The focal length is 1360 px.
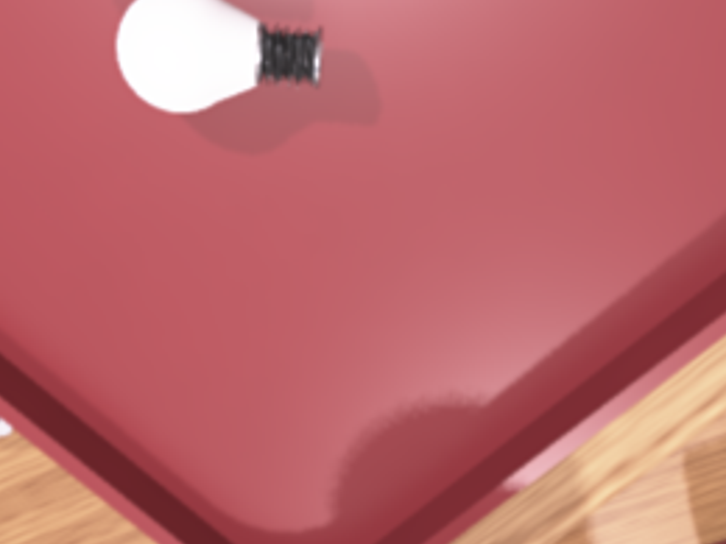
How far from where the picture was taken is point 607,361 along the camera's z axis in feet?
1.382

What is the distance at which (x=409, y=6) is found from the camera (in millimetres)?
376

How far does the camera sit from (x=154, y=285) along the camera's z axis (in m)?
0.411

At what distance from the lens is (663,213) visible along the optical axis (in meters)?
0.401

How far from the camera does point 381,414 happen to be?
43.0 centimetres

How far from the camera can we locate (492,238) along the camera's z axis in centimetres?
40.4

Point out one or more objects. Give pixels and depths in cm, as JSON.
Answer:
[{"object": "bulb", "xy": [208, 48], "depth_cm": 34.9}, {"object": "tray", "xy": [280, 249], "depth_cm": 40.6}]

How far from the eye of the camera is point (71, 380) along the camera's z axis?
0.425 m
